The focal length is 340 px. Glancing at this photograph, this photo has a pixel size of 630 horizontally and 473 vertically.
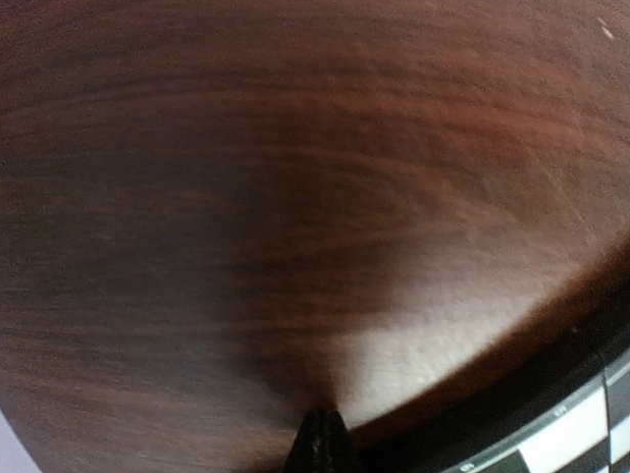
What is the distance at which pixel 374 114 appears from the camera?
0.066 m

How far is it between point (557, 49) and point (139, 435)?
17.1 centimetres

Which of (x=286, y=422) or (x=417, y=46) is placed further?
(x=286, y=422)

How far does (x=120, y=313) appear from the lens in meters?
0.082

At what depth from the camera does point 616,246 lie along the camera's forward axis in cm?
7.3

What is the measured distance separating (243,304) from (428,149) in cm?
5.5

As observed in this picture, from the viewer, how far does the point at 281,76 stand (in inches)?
2.54

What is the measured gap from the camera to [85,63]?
0.206ft

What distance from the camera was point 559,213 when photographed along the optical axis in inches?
2.79

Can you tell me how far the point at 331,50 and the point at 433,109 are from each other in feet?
0.079

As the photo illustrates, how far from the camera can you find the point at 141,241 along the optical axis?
76mm

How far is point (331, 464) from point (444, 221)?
0.195 feet

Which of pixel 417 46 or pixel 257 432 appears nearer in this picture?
pixel 417 46

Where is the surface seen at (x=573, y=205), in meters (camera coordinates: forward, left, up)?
(0.070, -0.065, 0.008)

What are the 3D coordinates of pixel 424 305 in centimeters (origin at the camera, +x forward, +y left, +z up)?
(7.9, -2.6, -1.6)

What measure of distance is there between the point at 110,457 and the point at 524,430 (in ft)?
0.497

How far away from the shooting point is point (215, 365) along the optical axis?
0.086 metres

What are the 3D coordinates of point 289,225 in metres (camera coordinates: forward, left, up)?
(0.074, 0.006, 0.002)

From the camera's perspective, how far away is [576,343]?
7.6 centimetres

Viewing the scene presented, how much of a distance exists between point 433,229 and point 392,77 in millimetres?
34
